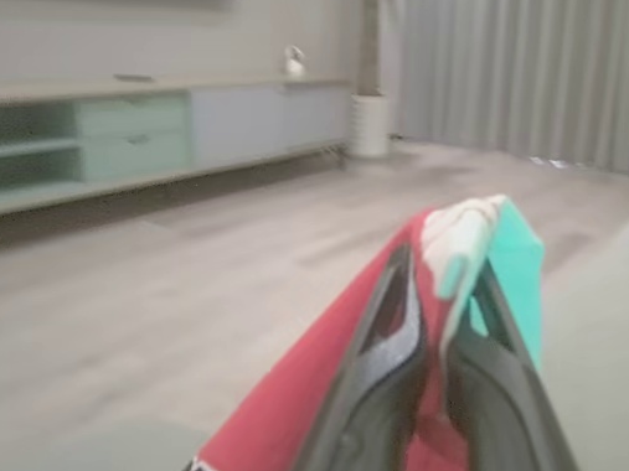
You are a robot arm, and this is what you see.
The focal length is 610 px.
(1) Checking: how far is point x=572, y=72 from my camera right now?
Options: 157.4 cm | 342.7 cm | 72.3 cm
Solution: 342.7 cm
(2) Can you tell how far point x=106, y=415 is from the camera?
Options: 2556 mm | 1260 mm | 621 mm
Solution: 1260 mm
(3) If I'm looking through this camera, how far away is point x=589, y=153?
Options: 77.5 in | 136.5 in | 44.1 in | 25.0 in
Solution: 136.5 in
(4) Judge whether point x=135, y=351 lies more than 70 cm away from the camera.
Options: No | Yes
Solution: Yes
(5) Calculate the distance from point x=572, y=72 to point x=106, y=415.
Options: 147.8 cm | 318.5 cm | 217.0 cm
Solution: 318.5 cm
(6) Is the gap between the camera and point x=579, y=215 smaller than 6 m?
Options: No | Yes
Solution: Yes
